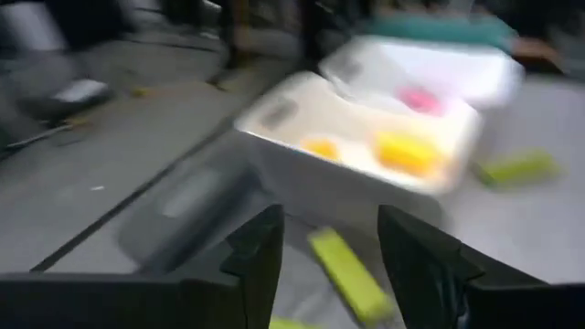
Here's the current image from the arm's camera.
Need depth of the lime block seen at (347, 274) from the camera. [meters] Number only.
0.23
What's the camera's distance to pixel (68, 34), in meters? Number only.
3.67
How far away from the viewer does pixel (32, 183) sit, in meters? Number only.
1.85
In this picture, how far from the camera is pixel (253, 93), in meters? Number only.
2.47
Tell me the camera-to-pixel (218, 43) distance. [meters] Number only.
3.59
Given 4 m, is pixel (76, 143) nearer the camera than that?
yes
